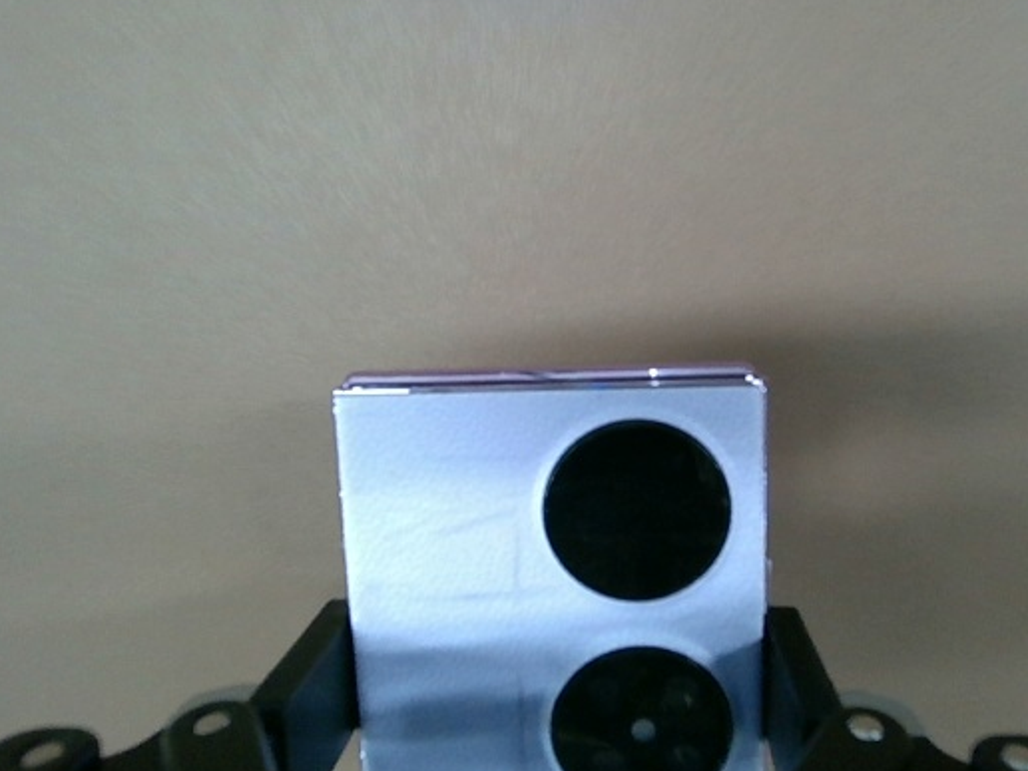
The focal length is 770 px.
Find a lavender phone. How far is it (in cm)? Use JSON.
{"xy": [552, 530], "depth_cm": 13.5}
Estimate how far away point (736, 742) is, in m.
0.14
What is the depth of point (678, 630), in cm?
13.8
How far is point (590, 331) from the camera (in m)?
0.19
